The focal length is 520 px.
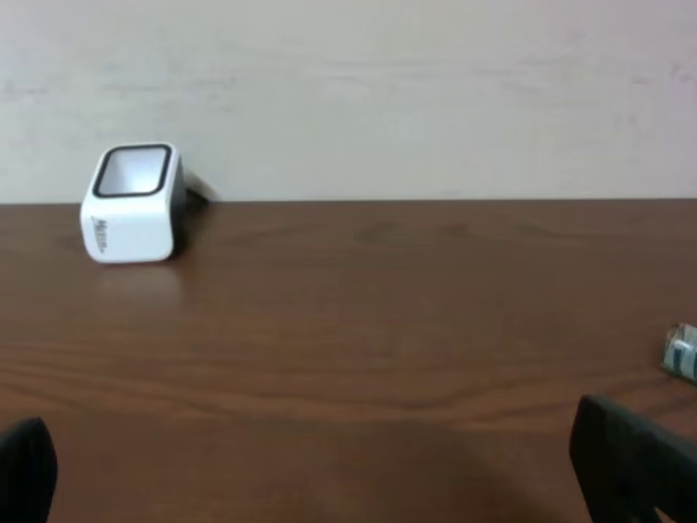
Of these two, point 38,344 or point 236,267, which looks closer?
point 38,344

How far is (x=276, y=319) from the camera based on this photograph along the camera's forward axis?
0.41 metres

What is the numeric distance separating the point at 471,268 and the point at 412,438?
208 mm

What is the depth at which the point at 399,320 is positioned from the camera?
1.346 ft

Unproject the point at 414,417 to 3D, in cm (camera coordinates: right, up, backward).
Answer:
(4.0, -9.8, -32.6)

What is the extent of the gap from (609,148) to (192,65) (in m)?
0.46

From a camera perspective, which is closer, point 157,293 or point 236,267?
point 157,293

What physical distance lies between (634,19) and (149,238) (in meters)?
0.51

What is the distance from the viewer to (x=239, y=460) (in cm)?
29.4

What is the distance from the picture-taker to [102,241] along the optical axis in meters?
0.47

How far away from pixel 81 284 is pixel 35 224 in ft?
0.58

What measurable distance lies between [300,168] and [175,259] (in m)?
0.18

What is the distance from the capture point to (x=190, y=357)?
1.218 ft

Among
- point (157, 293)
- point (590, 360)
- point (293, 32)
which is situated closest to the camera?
point (590, 360)

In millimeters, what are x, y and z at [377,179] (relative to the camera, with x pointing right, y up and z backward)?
(32, 94, -599)

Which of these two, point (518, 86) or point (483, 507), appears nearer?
point (483, 507)

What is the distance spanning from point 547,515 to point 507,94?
417 mm

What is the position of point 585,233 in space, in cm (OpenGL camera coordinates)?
(23.5, 2.8, -53.8)

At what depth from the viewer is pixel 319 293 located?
44.3 cm

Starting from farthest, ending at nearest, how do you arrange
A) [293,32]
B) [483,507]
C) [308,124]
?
[308,124]
[293,32]
[483,507]

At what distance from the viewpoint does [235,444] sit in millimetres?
304

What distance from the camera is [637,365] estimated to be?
37.2cm

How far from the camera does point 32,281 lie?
1.512 ft
